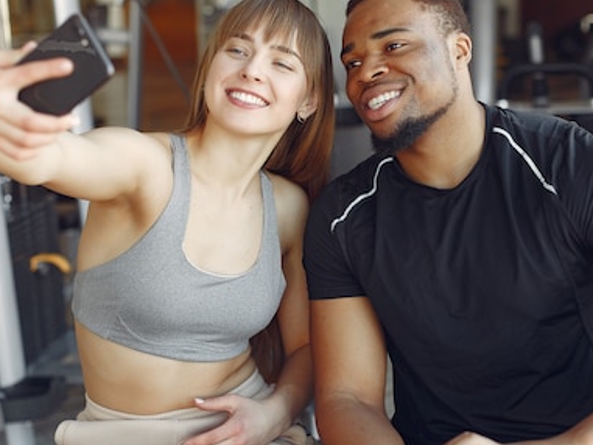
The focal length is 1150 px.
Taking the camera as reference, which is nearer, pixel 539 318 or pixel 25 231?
pixel 539 318

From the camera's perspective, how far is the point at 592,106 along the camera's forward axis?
4.31 m

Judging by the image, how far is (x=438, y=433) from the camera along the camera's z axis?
5.06 ft

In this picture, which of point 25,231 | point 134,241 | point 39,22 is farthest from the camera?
point 39,22

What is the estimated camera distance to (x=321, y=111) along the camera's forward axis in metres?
1.65

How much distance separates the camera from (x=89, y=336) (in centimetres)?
155

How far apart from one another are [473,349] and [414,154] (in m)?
0.27

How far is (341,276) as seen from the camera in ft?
5.15

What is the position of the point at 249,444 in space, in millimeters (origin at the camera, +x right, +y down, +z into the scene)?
(-62, 293, 1520)

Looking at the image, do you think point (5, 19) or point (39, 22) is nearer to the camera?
point (5, 19)

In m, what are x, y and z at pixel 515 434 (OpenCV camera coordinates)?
(0.28, 0.28, 1.49)

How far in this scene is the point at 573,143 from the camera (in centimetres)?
149

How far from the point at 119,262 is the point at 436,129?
447 mm

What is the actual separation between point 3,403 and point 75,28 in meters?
1.50

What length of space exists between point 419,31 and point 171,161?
0.37 meters

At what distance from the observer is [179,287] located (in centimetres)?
148

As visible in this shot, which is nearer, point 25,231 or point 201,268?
point 201,268

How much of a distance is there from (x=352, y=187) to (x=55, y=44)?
57 centimetres

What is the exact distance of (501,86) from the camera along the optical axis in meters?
4.14

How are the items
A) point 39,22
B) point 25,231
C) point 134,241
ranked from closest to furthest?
point 134,241 → point 25,231 → point 39,22

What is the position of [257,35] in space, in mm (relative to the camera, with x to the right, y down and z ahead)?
(-51, -248, 1531)

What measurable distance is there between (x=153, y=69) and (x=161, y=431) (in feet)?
33.2

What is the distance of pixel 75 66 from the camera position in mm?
1106
